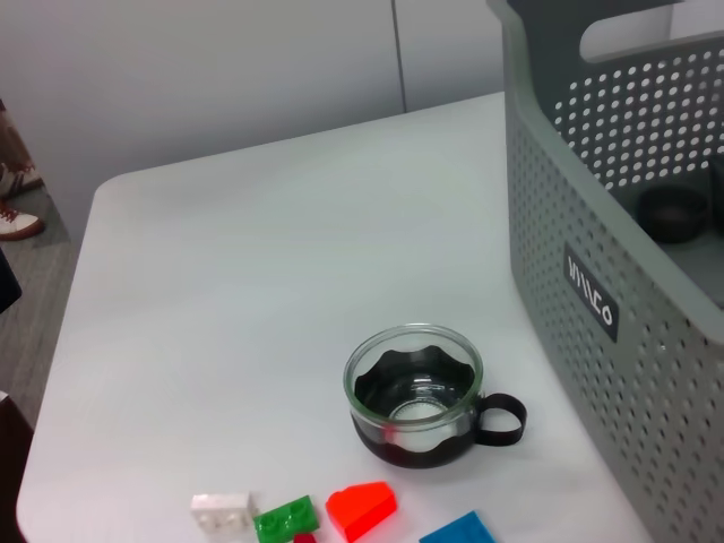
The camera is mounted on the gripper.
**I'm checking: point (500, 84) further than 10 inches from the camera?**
Yep.

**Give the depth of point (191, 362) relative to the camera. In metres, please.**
0.464

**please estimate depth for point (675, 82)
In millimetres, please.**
451

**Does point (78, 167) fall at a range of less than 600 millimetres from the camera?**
Nope.

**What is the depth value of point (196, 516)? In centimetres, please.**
35.9

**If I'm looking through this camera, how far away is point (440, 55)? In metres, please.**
0.687

